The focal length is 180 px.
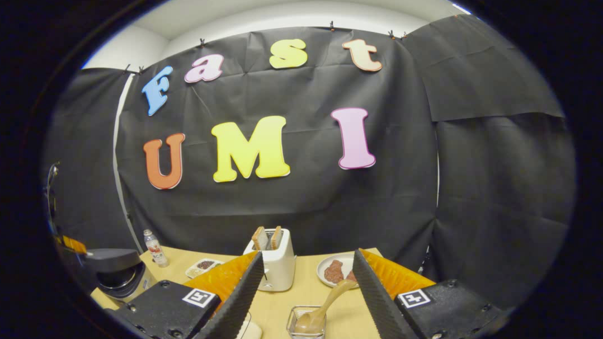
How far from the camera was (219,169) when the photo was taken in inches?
31.17

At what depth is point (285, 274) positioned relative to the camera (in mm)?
434

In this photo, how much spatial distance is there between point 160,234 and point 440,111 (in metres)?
1.78

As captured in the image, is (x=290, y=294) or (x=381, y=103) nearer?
(x=290, y=294)

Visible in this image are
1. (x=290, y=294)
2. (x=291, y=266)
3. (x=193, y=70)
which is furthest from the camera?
(x=193, y=70)

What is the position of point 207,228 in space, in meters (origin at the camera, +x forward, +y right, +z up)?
(0.772, -0.477, -0.326)

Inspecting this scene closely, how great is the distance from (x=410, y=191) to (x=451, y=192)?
0.24m

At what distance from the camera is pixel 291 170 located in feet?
2.63

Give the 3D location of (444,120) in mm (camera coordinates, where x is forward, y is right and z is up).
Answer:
(695, 754, 319)

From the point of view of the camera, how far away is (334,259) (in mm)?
573

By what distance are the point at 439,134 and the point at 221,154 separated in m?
1.13

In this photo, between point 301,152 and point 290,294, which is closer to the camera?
point 290,294

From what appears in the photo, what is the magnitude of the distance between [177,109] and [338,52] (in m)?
0.95

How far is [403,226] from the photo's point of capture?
2.587 feet

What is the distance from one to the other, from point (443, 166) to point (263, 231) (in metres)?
0.94

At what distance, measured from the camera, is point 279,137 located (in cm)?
80.8

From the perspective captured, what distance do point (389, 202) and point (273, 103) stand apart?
0.78 meters

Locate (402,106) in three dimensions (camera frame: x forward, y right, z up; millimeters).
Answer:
(789, 525, 394)

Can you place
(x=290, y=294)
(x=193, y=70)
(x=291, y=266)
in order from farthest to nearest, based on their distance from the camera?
(x=193, y=70) → (x=291, y=266) → (x=290, y=294)

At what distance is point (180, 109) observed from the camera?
763 mm

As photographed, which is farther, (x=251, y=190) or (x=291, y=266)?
(x=251, y=190)

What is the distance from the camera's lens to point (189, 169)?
0.78 m

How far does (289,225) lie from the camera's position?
782mm
